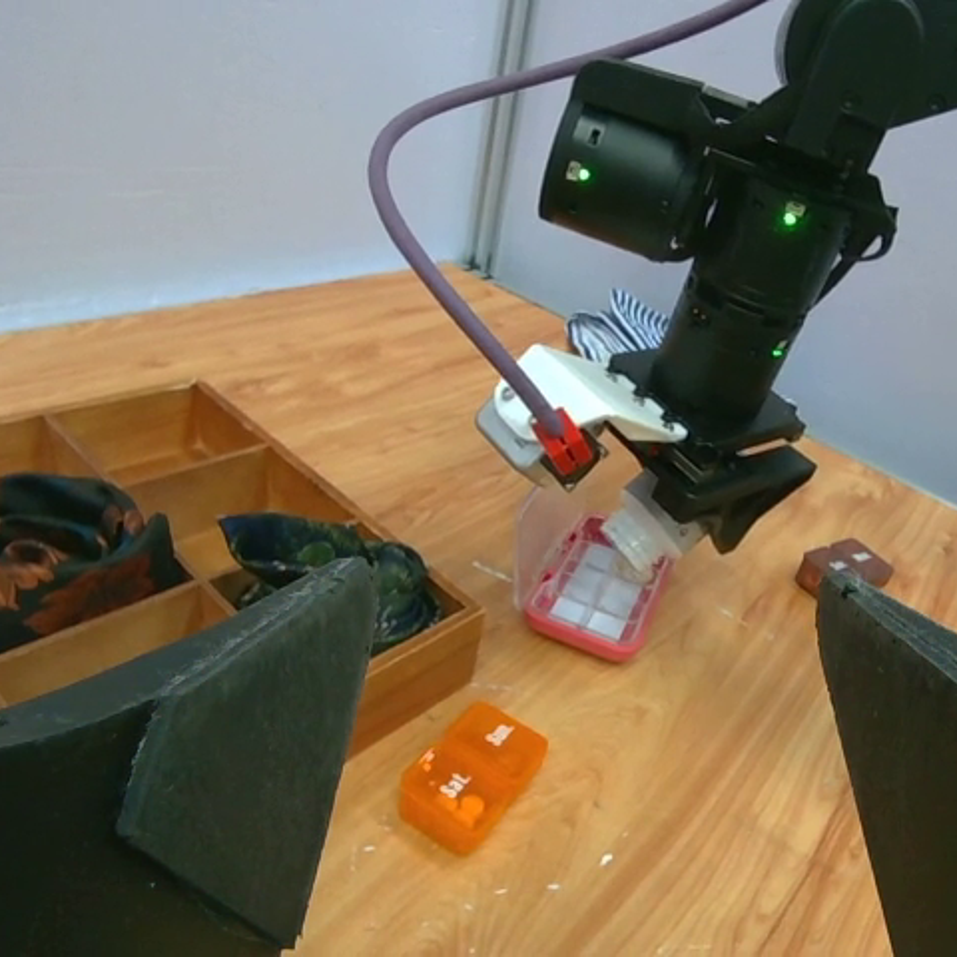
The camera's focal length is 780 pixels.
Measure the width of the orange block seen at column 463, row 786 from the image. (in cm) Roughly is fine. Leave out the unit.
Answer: 4
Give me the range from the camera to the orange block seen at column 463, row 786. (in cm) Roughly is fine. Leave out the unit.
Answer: 31
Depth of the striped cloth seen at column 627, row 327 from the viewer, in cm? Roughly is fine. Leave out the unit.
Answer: 77
